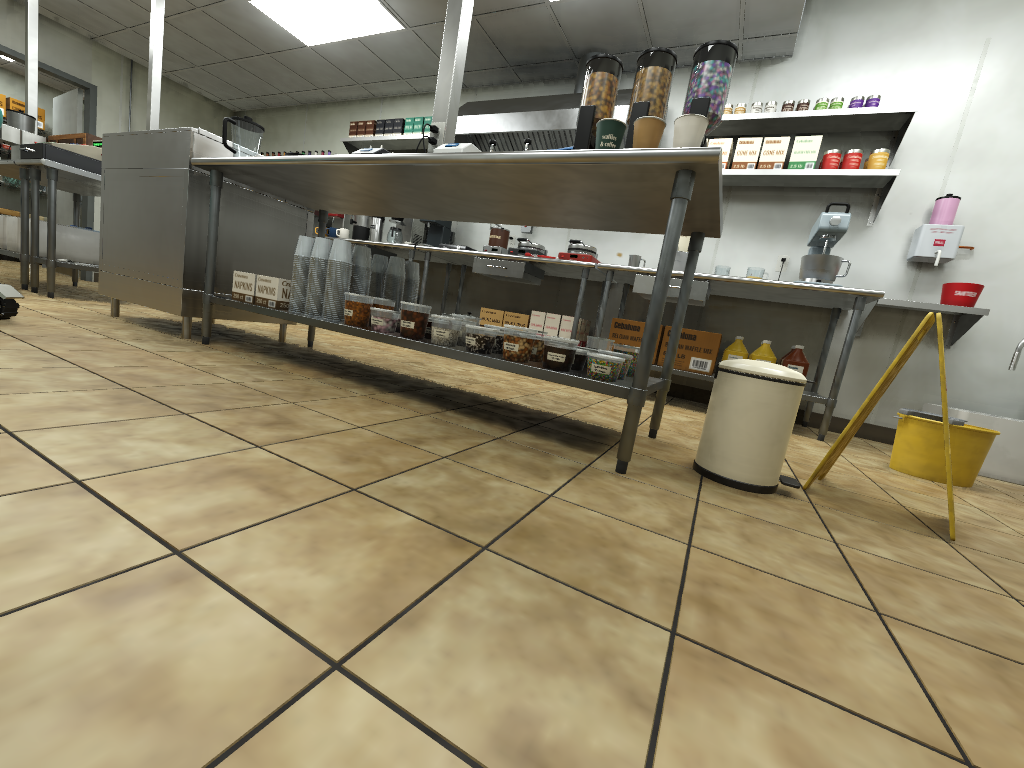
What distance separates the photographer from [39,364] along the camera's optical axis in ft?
4.307

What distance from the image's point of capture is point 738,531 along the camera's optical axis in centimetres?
96.4

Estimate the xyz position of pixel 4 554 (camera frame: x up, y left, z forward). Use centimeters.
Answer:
(-20.6, 61.4, 51.2)

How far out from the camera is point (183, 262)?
2.091 meters

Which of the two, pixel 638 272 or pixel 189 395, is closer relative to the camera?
pixel 189 395

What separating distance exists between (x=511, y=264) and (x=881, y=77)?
8.880 ft

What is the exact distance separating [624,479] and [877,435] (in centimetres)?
275.8

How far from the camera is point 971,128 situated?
2605mm

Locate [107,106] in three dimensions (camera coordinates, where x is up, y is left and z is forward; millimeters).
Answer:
(3081, 4491, 4701)

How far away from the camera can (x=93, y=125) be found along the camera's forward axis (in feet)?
15.192

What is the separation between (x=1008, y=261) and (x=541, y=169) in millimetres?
3190

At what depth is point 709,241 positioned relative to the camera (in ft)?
10.768

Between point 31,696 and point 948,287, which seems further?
point 948,287

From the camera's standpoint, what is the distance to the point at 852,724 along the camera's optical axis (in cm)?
47.9

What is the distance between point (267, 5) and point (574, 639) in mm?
4883

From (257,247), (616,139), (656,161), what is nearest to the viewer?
(656,161)

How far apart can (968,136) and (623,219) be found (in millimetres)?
2711

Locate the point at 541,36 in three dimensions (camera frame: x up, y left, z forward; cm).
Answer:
(265.0, -22.5, 323.0)

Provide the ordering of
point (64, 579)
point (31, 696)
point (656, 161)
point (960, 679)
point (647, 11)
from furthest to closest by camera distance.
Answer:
point (647, 11)
point (656, 161)
point (960, 679)
point (64, 579)
point (31, 696)

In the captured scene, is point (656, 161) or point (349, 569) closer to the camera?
point (349, 569)

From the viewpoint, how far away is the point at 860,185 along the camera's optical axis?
2825mm

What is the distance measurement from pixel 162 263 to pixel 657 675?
2.764 meters

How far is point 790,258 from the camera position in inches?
120.28
